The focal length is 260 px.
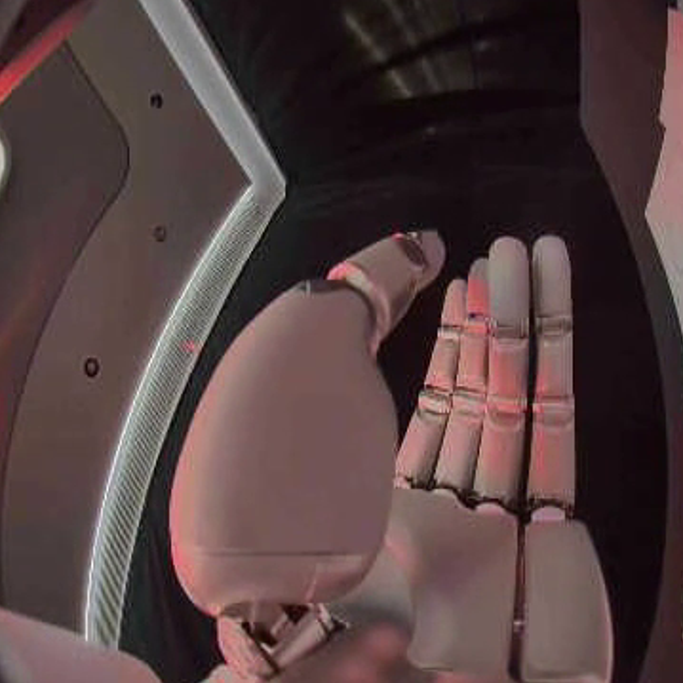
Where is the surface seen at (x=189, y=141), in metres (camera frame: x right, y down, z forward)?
(-1.012, -1.002, 1.326)

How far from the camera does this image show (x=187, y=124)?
1.288m

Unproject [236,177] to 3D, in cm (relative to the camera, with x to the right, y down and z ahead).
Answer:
(-75.7, -90.4, 160.8)

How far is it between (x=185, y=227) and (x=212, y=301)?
0.419 meters

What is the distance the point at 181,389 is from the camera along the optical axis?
140.7 centimetres

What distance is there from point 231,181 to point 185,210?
361mm

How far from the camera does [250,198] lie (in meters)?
1.651

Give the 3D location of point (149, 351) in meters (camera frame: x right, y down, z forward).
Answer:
(-1.171, 0.048, 1.341)

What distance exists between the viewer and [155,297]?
1.336 m

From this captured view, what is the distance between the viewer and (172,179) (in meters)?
1.300

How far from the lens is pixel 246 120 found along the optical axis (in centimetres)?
154.8

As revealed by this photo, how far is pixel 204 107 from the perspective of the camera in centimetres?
133.4

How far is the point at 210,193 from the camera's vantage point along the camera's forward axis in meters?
1.495

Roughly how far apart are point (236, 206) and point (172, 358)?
2.946 feet

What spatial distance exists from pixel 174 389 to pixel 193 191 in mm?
980

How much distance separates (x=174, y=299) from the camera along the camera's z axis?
142.7 cm
